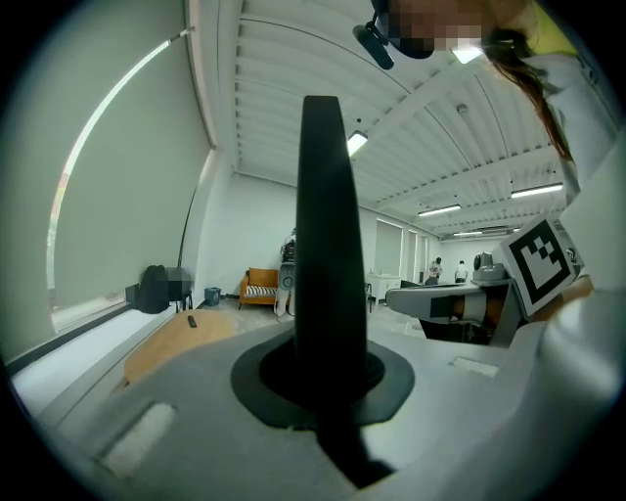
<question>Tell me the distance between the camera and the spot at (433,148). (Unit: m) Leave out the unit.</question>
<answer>1.7</answer>
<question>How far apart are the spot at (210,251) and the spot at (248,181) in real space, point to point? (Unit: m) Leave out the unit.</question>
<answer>1.7</answer>
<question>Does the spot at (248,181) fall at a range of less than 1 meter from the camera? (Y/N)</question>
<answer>N</answer>
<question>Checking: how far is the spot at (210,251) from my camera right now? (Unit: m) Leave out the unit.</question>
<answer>2.3</answer>
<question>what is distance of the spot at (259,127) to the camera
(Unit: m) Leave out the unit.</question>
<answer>1.8</answer>
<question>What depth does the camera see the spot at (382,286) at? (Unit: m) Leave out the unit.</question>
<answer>3.8</answer>
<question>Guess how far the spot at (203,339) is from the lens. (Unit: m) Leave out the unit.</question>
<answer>0.7</answer>
